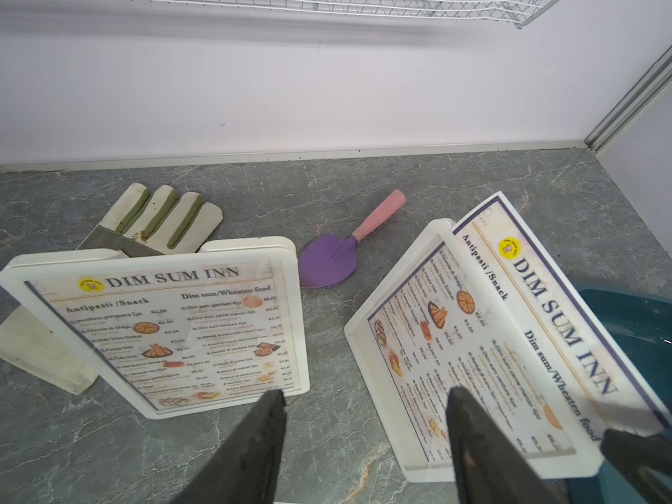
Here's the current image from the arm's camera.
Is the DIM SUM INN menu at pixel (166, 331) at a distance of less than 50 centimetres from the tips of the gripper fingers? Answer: yes
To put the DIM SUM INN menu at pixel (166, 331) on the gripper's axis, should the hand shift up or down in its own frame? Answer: down
